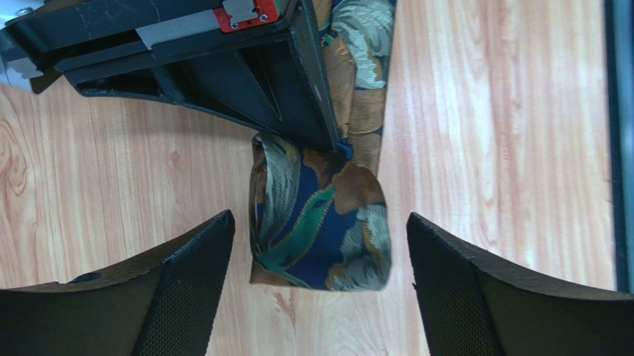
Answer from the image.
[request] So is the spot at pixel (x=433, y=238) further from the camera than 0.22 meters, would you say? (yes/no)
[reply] no
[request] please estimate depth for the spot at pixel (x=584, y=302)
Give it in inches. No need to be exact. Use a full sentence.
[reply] The spot at pixel (x=584, y=302) has a depth from the camera of 2 inches.
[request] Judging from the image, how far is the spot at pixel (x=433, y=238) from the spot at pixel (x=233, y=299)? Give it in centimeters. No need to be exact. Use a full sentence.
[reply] The Euclidean distance from the spot at pixel (x=433, y=238) to the spot at pixel (x=233, y=299) measures 14 centimeters.
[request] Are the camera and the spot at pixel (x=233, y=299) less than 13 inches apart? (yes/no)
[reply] yes
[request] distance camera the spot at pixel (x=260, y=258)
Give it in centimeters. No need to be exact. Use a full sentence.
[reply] In camera coordinates, the spot at pixel (x=260, y=258) has a depth of 14 centimeters.
